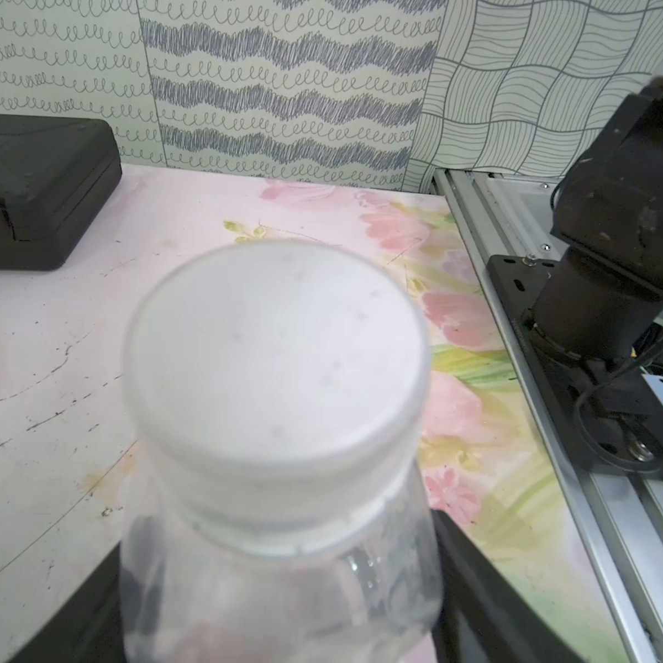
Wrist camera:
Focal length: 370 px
Would the gripper have to move left or right to meet the metal rail @ (532, 403)?
Answer: Right
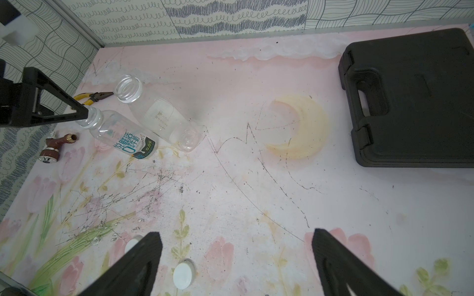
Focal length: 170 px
Would the gripper have to move left or right to meet the bottle cap?
Answer: Left
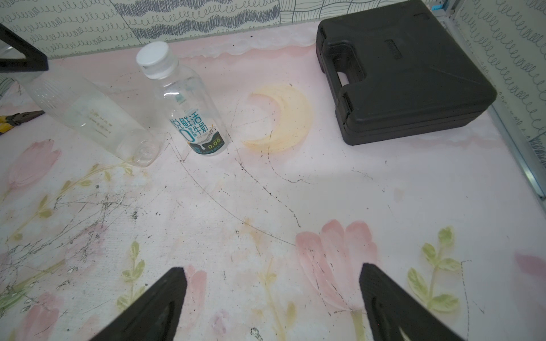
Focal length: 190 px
Would the gripper have to move left or right to meet the white cap?
Answer: Left
